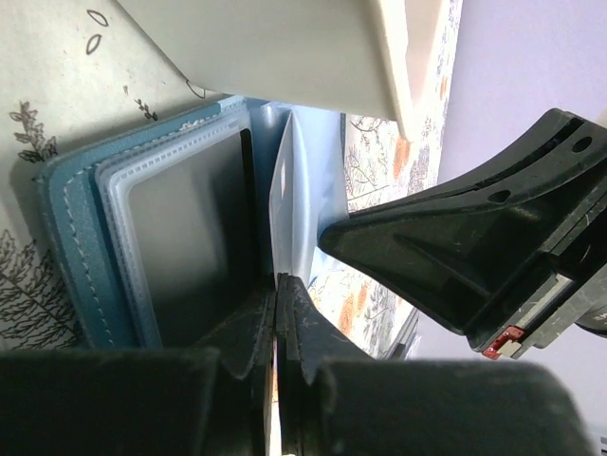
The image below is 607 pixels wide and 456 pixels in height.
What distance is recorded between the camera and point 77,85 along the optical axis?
0.261ft

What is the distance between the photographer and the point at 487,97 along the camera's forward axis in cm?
70.2

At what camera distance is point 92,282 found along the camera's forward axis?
8.1 cm

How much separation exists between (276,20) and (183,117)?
43mm

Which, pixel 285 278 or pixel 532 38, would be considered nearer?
pixel 285 278

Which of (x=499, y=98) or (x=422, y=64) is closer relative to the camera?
(x=422, y=64)

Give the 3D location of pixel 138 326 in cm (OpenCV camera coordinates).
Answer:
(-3.8, 2.3, 9.2)

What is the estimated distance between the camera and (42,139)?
0.244 ft

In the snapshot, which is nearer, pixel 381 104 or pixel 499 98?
pixel 381 104

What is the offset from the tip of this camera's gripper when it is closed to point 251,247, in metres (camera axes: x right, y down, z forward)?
(-0.010, -0.013, 0.001)

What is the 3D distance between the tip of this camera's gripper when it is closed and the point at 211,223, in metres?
0.038

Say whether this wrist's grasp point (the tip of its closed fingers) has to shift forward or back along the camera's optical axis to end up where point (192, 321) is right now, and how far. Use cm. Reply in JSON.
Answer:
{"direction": "back", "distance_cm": 3.0}

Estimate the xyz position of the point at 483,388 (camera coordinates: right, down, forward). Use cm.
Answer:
(1.4, 1.2, 3.2)

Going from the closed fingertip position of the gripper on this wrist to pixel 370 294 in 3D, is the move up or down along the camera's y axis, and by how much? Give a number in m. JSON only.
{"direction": "down", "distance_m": 0.039}

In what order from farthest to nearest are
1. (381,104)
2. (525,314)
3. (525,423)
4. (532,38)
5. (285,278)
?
(532,38)
(525,314)
(285,278)
(381,104)
(525,423)

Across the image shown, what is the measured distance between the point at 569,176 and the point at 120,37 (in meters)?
0.154

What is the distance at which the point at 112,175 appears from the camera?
79 millimetres

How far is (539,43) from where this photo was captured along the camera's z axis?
664mm

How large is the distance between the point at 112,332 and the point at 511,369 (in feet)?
0.267

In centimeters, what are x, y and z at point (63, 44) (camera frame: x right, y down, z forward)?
(-4.6, -3.5, 7.6)

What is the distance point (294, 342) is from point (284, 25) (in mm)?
59

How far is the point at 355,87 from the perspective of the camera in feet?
0.252

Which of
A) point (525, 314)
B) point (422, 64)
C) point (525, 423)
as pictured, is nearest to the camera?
point (525, 423)

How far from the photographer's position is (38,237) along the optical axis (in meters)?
0.076

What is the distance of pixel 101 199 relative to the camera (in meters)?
0.078

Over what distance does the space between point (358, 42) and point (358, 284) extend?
26.4cm

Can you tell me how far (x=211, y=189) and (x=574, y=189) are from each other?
0.136 metres
